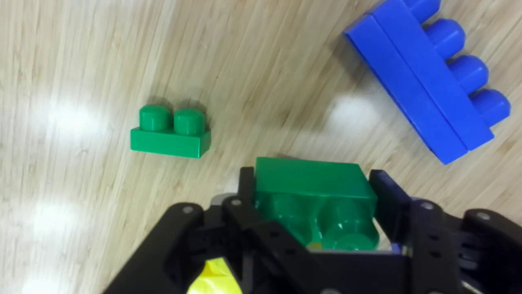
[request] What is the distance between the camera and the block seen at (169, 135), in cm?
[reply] About 24.6 centimeters.
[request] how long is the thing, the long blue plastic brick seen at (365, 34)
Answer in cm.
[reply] About 12.7 centimeters.
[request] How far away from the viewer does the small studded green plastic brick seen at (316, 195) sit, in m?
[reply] About 0.149 meters.
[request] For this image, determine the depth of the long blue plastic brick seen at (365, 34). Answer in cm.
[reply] About 20.0 centimeters.
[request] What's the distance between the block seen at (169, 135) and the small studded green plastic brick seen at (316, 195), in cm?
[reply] About 14.6 centimeters.
